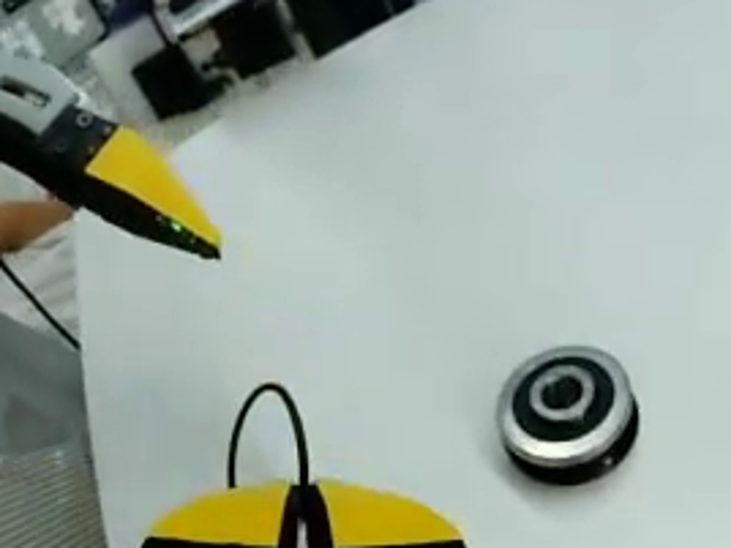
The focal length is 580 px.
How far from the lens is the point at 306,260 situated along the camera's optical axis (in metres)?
0.306

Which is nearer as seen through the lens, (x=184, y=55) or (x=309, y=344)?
(x=309, y=344)

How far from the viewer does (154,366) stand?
28.2cm

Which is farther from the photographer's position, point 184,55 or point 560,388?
point 184,55

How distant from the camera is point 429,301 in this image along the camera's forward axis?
0.808ft

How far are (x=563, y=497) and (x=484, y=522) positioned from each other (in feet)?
0.080

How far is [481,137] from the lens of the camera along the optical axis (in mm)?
337

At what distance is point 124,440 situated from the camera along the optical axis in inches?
9.64

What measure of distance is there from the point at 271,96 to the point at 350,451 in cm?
45.0

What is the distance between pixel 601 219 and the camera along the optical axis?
0.241 meters

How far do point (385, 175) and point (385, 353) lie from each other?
0.479 ft

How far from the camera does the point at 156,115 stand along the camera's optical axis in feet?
11.111

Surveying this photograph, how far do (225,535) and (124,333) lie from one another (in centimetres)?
26.5

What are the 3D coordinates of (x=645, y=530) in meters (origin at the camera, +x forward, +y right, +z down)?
(0.138, 0.079, 0.074)

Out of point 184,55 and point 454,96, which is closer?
point 454,96

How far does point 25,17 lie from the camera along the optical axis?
3.730 m

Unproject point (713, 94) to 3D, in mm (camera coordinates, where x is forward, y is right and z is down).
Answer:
(274, 201, -93)

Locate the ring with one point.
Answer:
(265, 445)
